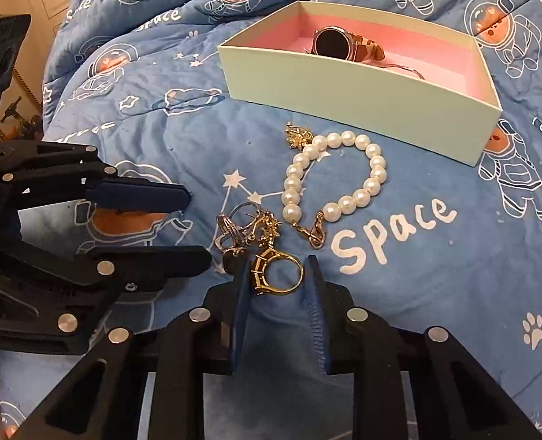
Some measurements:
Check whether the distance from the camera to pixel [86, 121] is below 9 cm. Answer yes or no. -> no
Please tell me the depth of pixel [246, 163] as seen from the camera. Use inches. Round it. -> approximately 6 in
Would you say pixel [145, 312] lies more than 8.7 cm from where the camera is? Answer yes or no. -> yes
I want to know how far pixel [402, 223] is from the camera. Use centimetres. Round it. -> approximately 13 cm
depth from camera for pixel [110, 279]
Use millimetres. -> approximately 86 mm
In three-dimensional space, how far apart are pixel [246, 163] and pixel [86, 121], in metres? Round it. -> approximately 0.18 m
